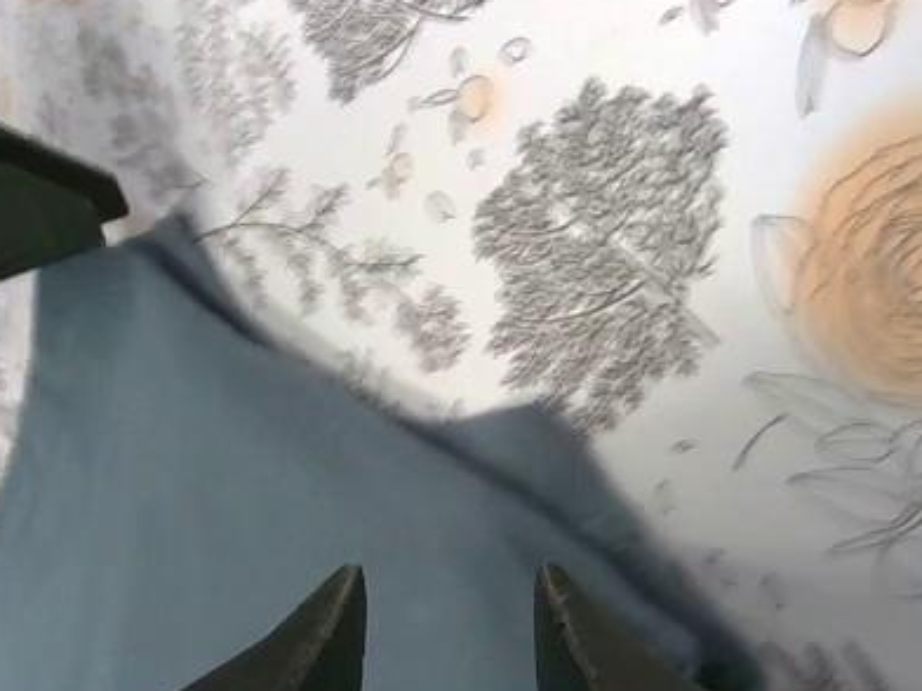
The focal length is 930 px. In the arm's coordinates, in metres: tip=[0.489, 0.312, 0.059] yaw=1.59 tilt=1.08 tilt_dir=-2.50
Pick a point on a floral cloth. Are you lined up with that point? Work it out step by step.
Floral cloth: pixel (810, 189)
Where the gripper would land if lowered vertically: (591, 556)
Offset right in the picture ≈ 0.042 m
Offset up in the picture ≈ 0.061 m
Picture right, in the arm's axes = (cos(yaw), sin(yaw)) = (cos(1.59), sin(1.59)) = (-0.019, 1.000)
Picture up, in the arm's axes = (-sin(yaw), cos(yaw)) = (-1.000, -0.019)
Move = offset right · picture right + offset up · picture up = 0.042 · (-0.019, 1.000) + 0.061 · (-1.000, -0.019) = (-0.062, 0.041) m
New position = tip + move = (0.489, 0.312) + (-0.062, 0.041) = (0.427, 0.353) m
Length of the move = √((-0.062)² + 0.041²) = 0.074 m
Lined up (within 0.02 m)? 0.074 ≥ 0.02, so no
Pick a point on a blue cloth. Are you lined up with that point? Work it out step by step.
Blue cloth: pixel (191, 475)
Where the gripper would land if lowered vertically: (591, 556)
Offset right in the picture ≈ -0.137 m
Offset up in the picture ≈ 0.007 m
Picture right, in the arm's axes = (cos(yaw), sin(yaw)) = (cos(1.59), sin(1.59)) = (-0.019, 1.000)
Picture up, in the arm's axes = (-sin(yaw), cos(yaw)) = (-1.000, -0.019)
Move = offset right · picture right + offset up · picture up = -0.137 · (-0.019, 1.000) + 0.007 · (-1.000, -0.019) = (-0.004, -0.137) m
New position = tip + move = (0.489, 0.312) + (-0.004, -0.137) = (0.485, 0.175) m
Length of the move = √((-0.004)² + (-0.137)²) = 0.137 m
Lined up (within 0.02 m)? 0.137 ≥ 0.02, so no
